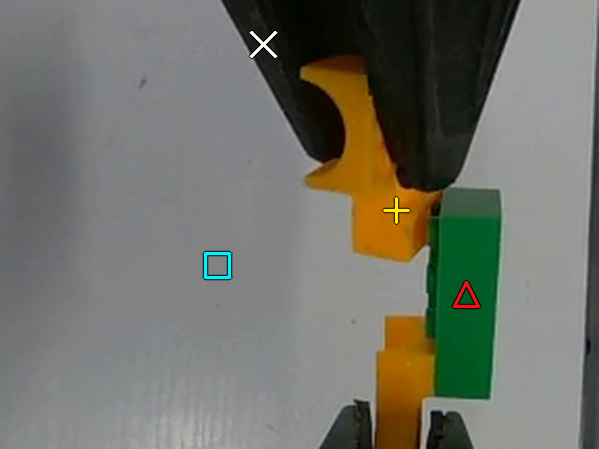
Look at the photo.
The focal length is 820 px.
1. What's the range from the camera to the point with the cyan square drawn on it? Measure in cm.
approximately 28.5 cm
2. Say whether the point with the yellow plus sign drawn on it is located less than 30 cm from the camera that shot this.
yes
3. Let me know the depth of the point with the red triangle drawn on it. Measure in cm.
approximately 12.4 cm
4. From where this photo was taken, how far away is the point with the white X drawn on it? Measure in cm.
approximately 10.5 cm
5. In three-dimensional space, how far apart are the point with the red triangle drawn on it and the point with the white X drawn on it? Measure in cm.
approximately 4.8 cm
